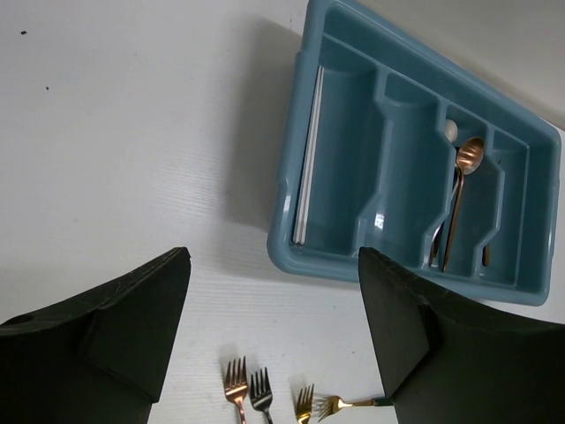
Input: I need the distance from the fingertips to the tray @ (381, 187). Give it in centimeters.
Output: 28.5 cm
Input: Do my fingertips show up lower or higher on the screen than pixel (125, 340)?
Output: higher
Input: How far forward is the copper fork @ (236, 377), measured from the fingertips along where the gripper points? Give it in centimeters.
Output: 2.3 cm
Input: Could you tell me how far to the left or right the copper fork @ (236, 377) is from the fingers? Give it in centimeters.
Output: 5.0 cm to the left
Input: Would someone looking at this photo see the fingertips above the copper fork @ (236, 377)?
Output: yes
